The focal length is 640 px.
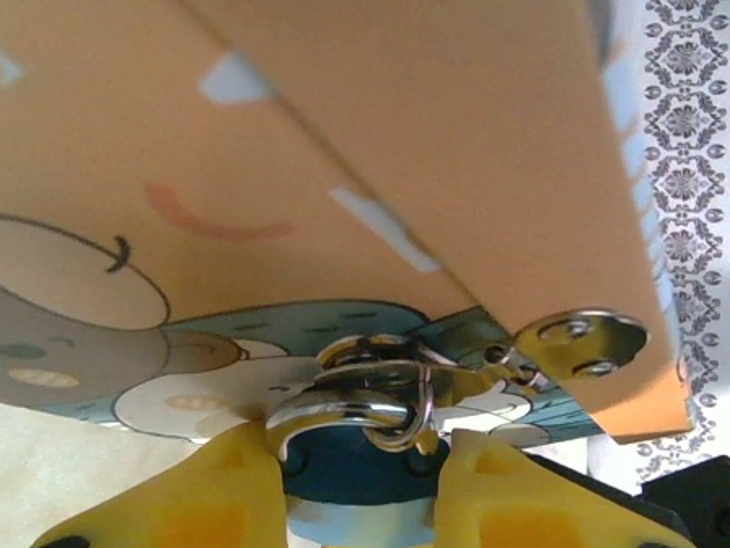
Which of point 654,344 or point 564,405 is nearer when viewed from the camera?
point 654,344

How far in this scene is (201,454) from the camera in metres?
0.083

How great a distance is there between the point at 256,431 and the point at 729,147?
24.67 inches

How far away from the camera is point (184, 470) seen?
79 millimetres

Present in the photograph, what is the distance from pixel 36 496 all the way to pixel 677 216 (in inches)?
24.42

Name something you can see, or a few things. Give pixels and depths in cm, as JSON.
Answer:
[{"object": "orange bear-printed box", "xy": [255, 85], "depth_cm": 3.6}, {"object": "padlock", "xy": [359, 470], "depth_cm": 8.5}]

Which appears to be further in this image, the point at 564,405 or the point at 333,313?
the point at 564,405

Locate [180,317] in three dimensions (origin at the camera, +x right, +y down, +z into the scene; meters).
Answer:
(-0.019, 0.004, 0.065)

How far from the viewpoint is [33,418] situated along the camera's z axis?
0.411ft

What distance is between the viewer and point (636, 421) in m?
0.098

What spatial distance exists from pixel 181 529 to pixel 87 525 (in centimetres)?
1.0

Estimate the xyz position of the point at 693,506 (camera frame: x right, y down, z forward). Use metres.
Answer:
(0.079, 0.056, 0.157)

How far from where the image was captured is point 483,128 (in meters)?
0.039

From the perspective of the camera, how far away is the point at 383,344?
0.072 metres

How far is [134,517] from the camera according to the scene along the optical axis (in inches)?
2.71

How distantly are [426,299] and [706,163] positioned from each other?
63.5 cm

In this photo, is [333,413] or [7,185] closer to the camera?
[7,185]

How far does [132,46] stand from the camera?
0.033 meters
